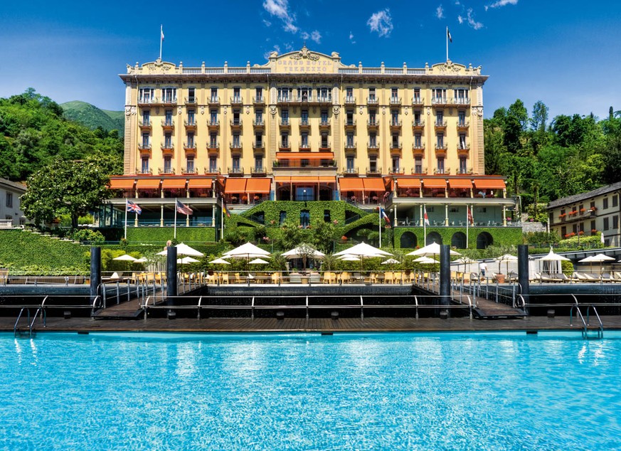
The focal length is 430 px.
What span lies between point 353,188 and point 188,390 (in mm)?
45159

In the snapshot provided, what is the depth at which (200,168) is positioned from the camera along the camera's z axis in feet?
186

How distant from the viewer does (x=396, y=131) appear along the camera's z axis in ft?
189

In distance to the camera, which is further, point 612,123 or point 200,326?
point 612,123

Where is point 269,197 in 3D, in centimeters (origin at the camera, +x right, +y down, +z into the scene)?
(-495, -343, 5256)

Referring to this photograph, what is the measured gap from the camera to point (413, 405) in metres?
8.53

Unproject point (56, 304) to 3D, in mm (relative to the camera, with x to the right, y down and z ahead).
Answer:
(-11832, 3662, 20062)

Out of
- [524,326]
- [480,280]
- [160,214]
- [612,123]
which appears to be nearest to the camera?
[524,326]

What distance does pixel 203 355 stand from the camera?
12031 mm

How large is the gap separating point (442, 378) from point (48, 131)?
74.6 meters

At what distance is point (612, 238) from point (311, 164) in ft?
113

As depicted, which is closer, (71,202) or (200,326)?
(200,326)

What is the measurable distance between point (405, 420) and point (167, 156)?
54.6m

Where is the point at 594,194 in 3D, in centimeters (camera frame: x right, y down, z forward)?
(3137, -342, 4759)

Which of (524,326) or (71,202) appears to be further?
(71,202)

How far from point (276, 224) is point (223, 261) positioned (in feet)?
59.5

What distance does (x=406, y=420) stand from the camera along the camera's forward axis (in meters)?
7.85

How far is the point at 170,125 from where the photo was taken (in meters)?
56.4

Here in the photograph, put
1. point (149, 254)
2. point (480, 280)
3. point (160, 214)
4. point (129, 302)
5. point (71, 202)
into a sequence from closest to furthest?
point (129, 302) < point (480, 280) < point (149, 254) < point (71, 202) < point (160, 214)

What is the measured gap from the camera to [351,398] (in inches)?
349

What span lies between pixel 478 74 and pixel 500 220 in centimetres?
2074

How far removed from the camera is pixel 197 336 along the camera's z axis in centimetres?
1346

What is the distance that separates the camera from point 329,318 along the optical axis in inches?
646
